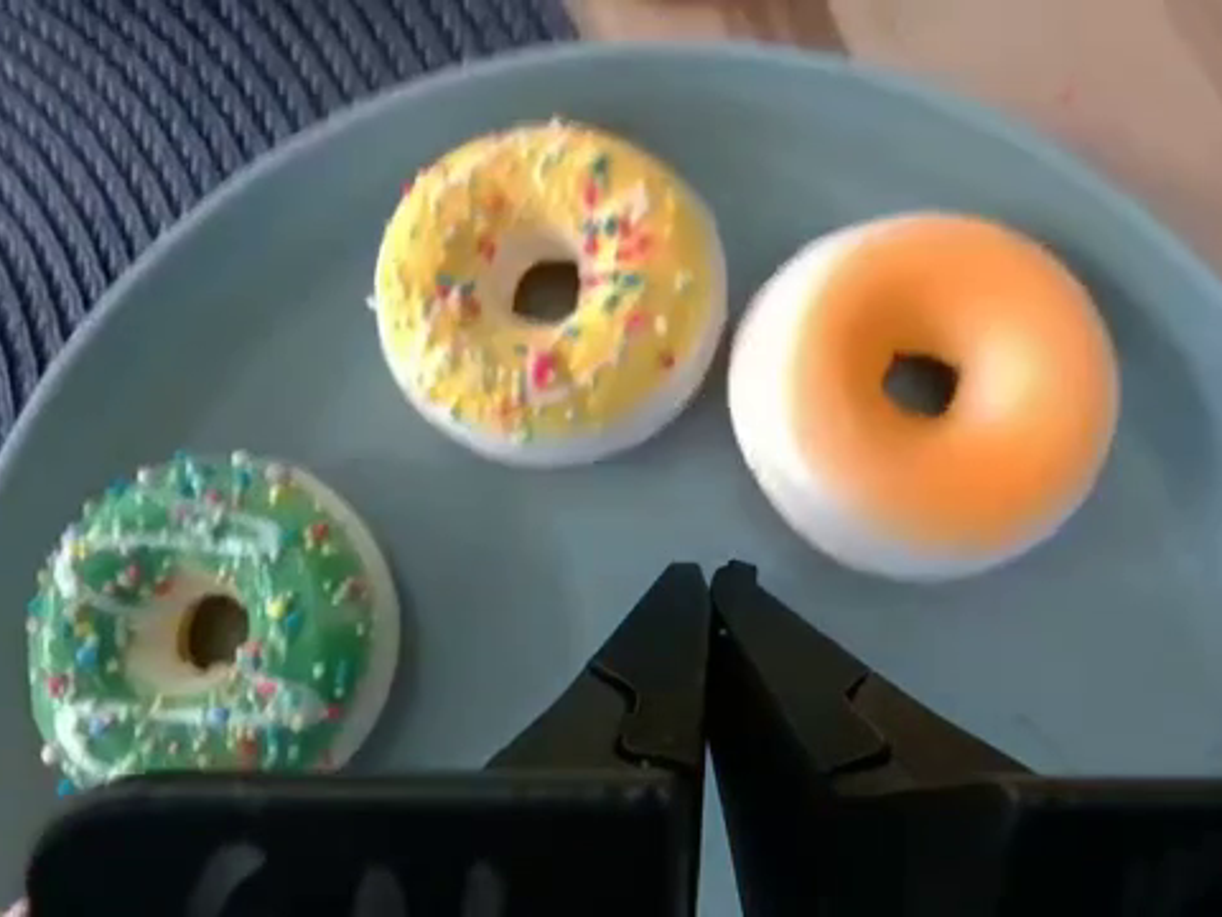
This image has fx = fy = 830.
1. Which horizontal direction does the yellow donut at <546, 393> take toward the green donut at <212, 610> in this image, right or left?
Left.
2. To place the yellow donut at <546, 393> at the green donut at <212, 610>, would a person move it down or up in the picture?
Down.
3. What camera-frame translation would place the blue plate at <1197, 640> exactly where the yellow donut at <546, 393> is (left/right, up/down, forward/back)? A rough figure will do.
Left: 9 cm / up: 3 cm / back: 0 cm.
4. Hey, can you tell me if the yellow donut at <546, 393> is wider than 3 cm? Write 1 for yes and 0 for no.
1
